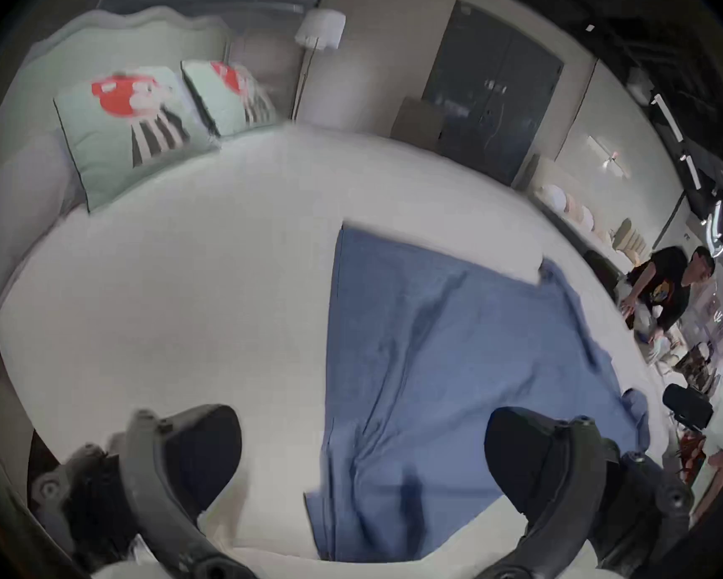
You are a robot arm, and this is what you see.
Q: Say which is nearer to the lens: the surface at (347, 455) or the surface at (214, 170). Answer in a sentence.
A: The surface at (347, 455) is nearer the lens.
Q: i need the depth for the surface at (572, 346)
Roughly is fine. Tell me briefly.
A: Roughly 291 mm from the viewpoint.
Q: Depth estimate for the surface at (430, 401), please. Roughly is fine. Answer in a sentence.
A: The surface at (430, 401) sits about 191 mm away.
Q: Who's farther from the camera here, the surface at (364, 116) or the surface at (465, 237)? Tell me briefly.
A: Farther: the surface at (364, 116)
